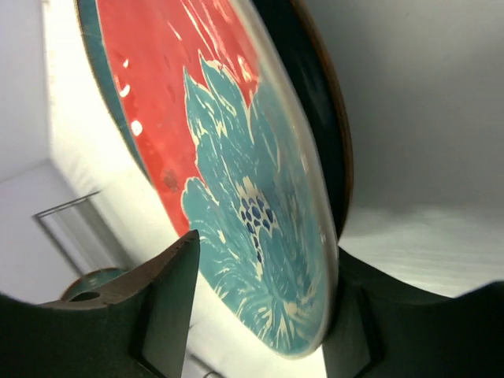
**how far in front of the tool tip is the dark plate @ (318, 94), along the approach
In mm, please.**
7

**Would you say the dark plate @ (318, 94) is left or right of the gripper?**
right

